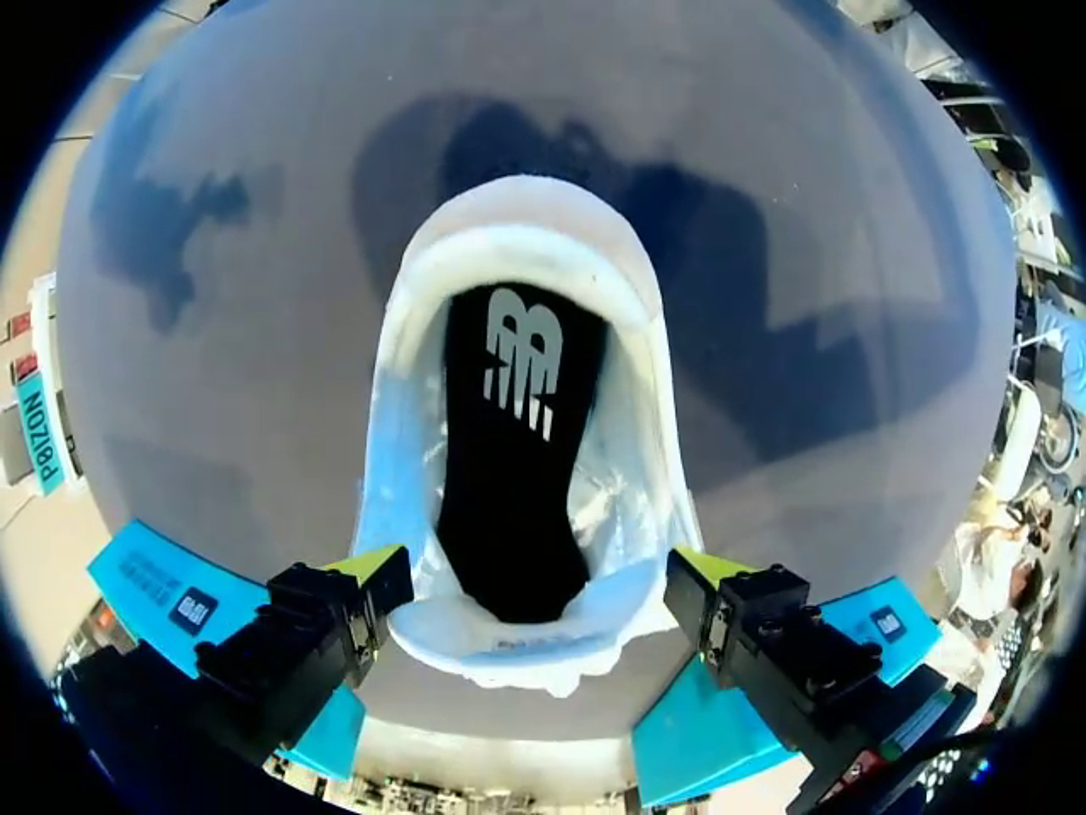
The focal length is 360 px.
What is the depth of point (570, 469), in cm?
14.6
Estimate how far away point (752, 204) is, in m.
0.145
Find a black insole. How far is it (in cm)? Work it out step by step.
Pixel: (511, 460)
Opposite edges: (446, 448), (576, 458)
Apparent size = √((576 - 446)² + (458 - 448)²) = 130 px
Physical size ≈ 5.4 cm
Depth = focal length · physical size / apparent size = 360 · 5.4 / 130 = 15.0 cm
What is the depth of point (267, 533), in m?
0.227
